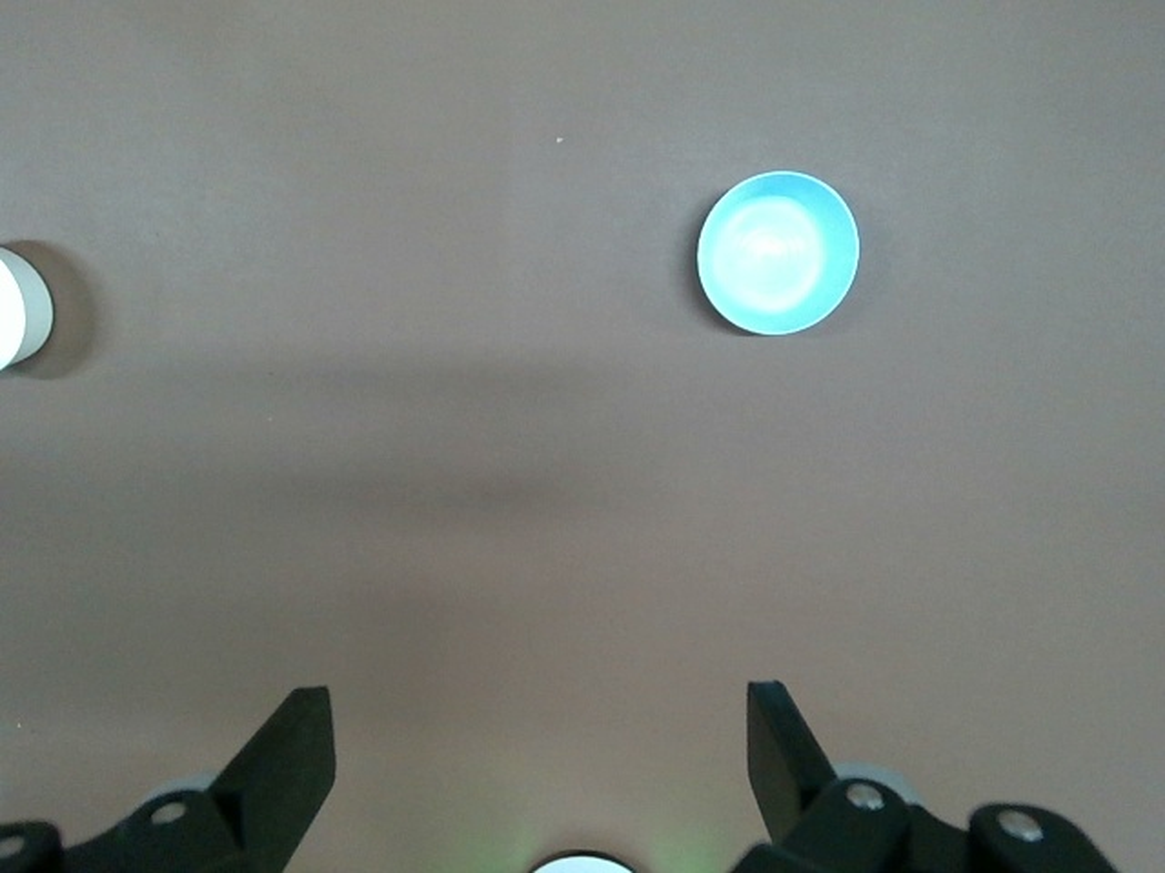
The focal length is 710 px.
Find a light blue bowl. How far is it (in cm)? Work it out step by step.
Location: (778, 237)
Edges: (778, 171), (778, 333)
Apparent span = 333 - 171 = 162 px
Real span ≈ 12.4 cm
Distance from the camera = focal length * real span / apparent span = 710 * 12.4 / 162 = 54.3 cm
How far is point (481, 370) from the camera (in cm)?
60.5
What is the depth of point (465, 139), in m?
0.562
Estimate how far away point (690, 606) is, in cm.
64.3
